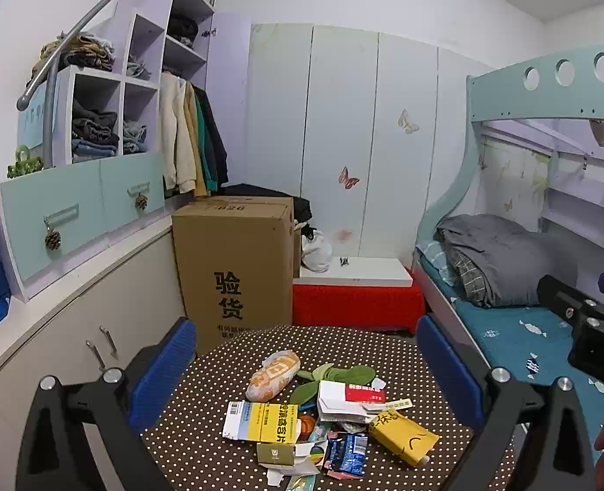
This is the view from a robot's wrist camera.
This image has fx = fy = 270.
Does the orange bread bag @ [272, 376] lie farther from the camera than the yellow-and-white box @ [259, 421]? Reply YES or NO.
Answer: YES
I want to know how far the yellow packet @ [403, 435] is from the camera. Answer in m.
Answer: 0.258
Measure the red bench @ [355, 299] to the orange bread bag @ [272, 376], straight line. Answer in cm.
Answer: 110.6
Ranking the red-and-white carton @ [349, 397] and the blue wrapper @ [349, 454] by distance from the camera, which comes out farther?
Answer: red-and-white carton
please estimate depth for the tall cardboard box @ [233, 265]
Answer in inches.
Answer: 38.5
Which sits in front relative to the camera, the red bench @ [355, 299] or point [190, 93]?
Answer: point [190, 93]
